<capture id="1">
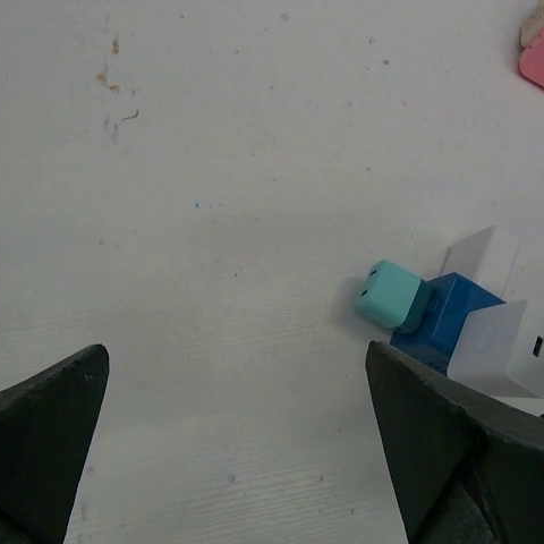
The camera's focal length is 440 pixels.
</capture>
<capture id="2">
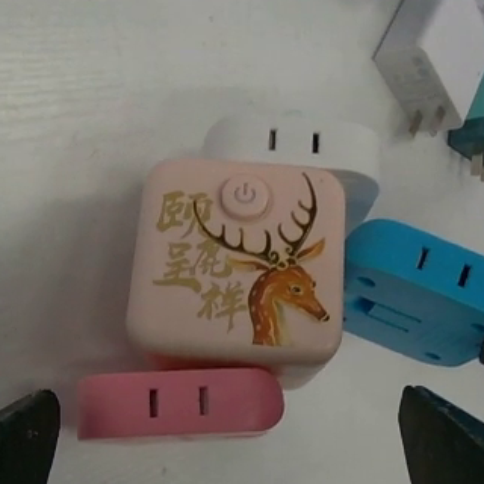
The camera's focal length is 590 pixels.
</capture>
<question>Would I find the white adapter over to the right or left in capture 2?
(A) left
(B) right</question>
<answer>B</answer>
